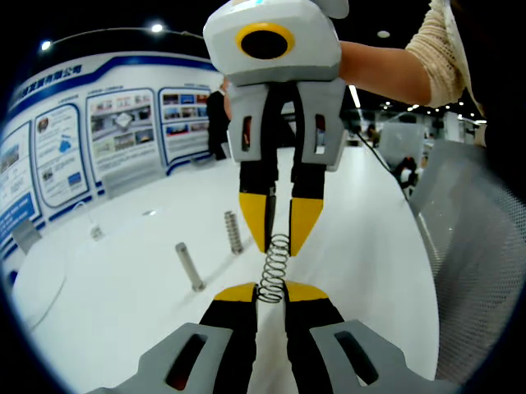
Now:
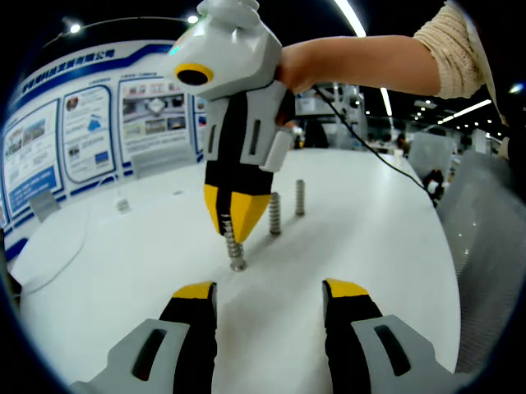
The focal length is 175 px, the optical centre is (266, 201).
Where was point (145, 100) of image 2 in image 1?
[112, 115]
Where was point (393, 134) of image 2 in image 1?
[363, 125]
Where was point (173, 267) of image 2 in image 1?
[144, 294]
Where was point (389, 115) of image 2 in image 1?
[358, 107]
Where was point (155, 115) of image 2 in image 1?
[123, 130]
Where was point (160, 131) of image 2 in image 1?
[129, 146]
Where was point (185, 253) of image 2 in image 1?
[154, 279]
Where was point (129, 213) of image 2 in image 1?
[104, 239]
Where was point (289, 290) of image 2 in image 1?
hidden
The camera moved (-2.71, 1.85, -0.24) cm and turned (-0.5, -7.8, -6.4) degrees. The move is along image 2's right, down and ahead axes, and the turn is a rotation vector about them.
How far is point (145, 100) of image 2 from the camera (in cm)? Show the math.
In image 1: (112, 115)
Lens distortion: too large to triangulate
Depth by eye ≈ 140.5 cm
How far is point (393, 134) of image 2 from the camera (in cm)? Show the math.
In image 1: (363, 125)
Lens distortion: too large to triangulate
Depth by eye ≈ 312.2 cm
